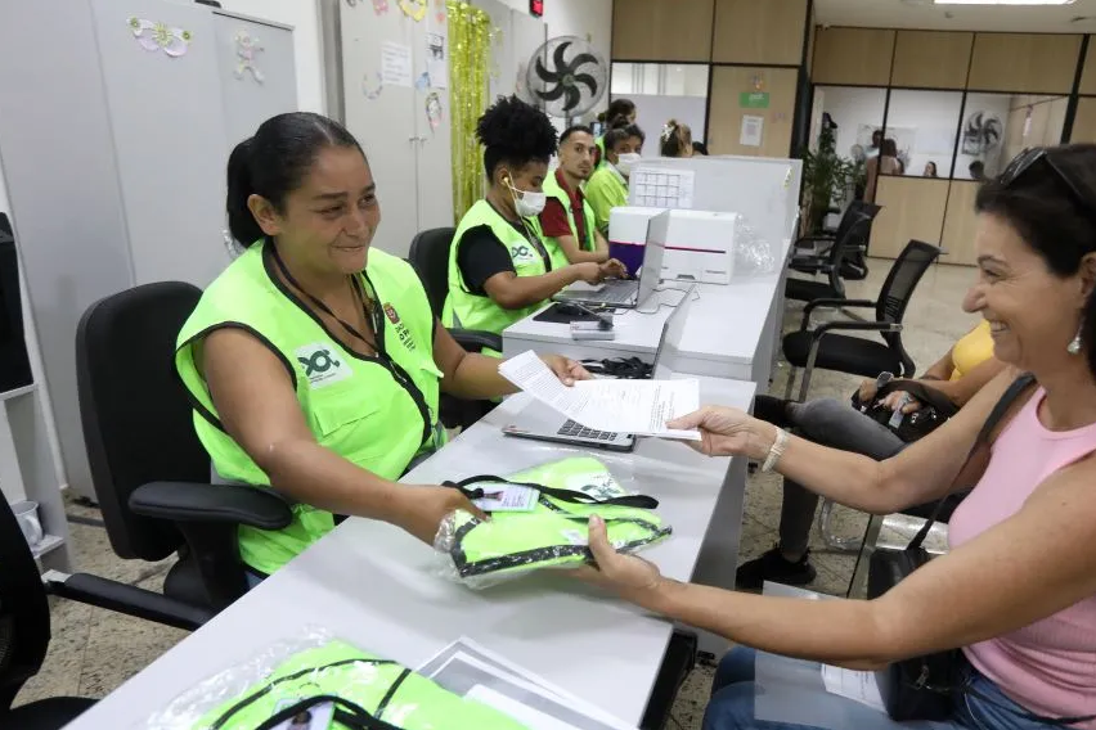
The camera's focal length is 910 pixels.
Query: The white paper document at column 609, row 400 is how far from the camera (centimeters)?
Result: The distance from the camera to the white paper document at column 609, row 400 is 139.6cm.
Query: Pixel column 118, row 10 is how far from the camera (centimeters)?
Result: The distance from the camera to pixel column 118, row 10 is 197.7cm.
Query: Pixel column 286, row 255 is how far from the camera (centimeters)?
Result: The distance from the camera to pixel column 286, row 255 is 129.5cm.
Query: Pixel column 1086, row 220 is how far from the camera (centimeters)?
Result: The distance from the camera to pixel column 1086, row 220 is 90.3cm.
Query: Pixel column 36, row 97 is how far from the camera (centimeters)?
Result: The distance from the camera to pixel column 36, row 97 is 201.1cm.
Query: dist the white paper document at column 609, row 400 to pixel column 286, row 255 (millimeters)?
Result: The 3D distance between the white paper document at column 609, row 400 and pixel column 286, row 255 comes to 514mm.
